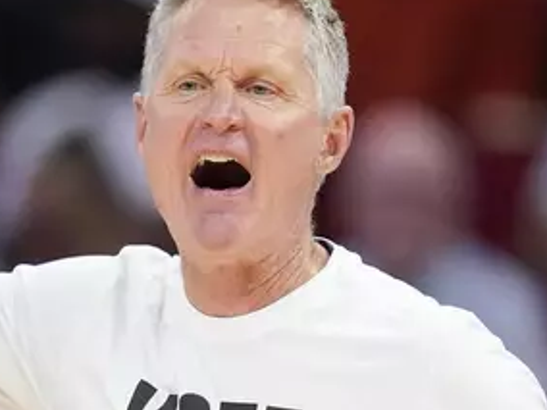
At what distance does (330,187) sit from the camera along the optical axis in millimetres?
16117

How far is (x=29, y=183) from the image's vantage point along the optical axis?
49.9ft

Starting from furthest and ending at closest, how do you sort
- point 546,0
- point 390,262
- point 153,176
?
point 546,0
point 390,262
point 153,176

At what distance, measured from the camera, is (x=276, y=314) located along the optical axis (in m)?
7.11

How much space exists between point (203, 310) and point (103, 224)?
7593 mm

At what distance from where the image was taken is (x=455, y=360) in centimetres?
678

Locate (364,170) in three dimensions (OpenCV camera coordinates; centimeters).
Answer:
(27, -10, 1493)

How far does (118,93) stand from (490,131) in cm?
123

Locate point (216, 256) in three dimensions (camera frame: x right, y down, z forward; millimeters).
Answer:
(-79, 72, 7066)

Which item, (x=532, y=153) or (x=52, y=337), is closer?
(x=52, y=337)

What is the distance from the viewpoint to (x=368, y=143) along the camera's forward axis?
15.4 meters

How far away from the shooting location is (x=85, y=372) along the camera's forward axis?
738cm

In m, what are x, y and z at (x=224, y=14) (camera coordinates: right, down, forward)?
(-0.07, -0.26, 7.05)

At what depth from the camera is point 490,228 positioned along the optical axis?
16420 mm

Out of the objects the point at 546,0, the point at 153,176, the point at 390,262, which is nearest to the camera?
the point at 153,176

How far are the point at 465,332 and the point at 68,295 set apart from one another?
2.89 ft

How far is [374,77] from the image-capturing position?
55.0 feet

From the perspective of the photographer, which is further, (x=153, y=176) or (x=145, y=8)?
(x=145, y=8)

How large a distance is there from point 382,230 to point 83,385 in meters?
7.18

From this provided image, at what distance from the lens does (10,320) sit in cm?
758

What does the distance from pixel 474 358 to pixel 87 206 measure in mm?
8155

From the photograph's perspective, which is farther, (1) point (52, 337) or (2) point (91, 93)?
(2) point (91, 93)

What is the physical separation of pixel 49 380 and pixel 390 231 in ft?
23.0
